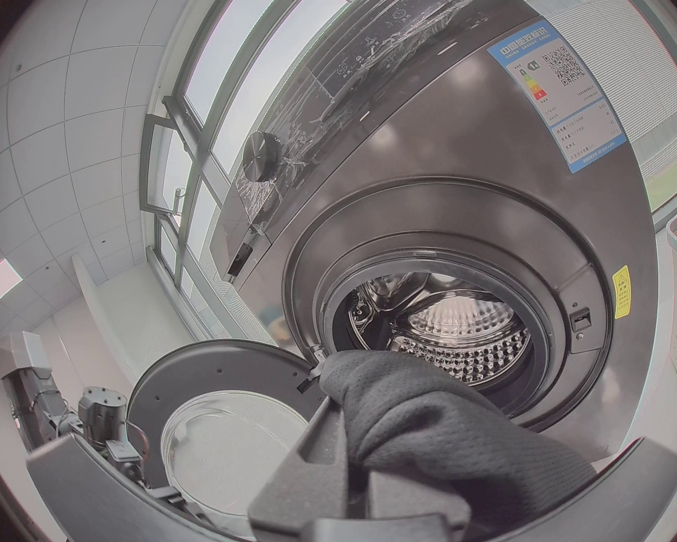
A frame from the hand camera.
When you look at this picture and think about how far things are from the camera, which would you say is nearer, the surface at (521,157) or the surface at (198,277)? Answer in a sentence. It looks like the surface at (521,157) is nearer.
Give me the depth of the surface at (211,179). In cm, please. No need to be exact. Answer in a sentence. That's 134 cm.
Looking at this photo, is the surface at (381,201) or the surface at (210,116) farther from where the picture was taken? Tell me briefly. the surface at (210,116)
